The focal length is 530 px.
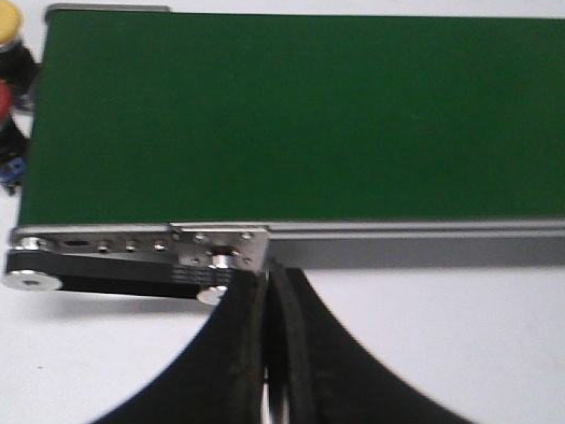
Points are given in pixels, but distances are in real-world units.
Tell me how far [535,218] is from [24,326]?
0.297m

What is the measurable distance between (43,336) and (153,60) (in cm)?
17.5

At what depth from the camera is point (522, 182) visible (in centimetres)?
30.7

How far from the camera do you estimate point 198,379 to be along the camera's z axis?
75 millimetres

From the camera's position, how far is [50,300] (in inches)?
12.46

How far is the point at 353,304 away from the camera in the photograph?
0.339 meters

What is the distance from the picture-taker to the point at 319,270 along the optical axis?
13.64 inches

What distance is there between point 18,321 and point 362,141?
226 mm

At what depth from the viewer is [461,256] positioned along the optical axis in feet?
1.181

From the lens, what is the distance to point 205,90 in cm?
31.2

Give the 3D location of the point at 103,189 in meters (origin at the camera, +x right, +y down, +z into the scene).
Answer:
(-0.094, -0.012, 0.275)

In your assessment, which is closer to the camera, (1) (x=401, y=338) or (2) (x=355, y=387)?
(2) (x=355, y=387)

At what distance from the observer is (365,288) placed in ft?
1.130

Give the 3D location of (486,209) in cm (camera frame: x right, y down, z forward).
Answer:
(11.2, -0.2, 29.7)

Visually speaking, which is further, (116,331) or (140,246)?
(116,331)

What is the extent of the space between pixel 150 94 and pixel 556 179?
24.1 centimetres

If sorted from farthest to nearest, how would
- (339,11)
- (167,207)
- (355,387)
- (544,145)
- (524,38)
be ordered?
(339,11) → (524,38) → (544,145) → (167,207) → (355,387)

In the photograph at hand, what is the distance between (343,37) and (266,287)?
0.262 m

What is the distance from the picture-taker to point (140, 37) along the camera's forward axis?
32.3 centimetres

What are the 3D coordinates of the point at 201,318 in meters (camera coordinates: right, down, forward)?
(-0.049, 0.064, 0.324)

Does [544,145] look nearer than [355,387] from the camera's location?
No

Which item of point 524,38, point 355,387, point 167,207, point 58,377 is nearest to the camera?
point 355,387

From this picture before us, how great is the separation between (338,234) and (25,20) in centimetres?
30.7
